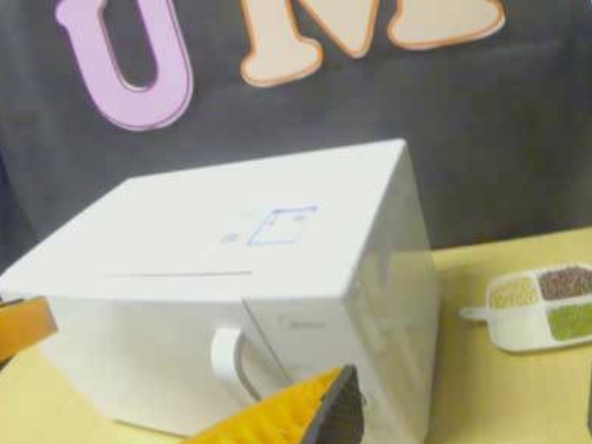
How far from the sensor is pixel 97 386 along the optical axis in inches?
20.10

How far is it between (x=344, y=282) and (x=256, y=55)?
1.461 feet

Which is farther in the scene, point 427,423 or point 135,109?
point 135,109

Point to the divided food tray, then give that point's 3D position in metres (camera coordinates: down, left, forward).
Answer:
[552, 303], at (0.118, -0.295, 0.514)

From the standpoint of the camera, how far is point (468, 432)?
0.417 m

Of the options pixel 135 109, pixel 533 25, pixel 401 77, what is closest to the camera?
pixel 533 25

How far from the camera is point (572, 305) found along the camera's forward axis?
0.498 meters

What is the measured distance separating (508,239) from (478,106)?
239 mm

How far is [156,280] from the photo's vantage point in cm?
39.3

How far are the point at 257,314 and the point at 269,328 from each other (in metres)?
0.014

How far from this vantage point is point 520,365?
468mm

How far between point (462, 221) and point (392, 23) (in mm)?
335

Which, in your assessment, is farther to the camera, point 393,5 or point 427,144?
point 427,144

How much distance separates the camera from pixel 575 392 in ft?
1.314

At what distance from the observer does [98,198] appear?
0.866 meters

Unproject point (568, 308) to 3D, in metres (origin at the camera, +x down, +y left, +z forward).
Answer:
(0.123, -0.306, 0.496)

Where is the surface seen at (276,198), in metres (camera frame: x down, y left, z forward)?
(-0.025, 0.020, 0.473)

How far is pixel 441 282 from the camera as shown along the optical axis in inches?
25.70

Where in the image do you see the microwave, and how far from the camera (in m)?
(260,282), 0.340 m
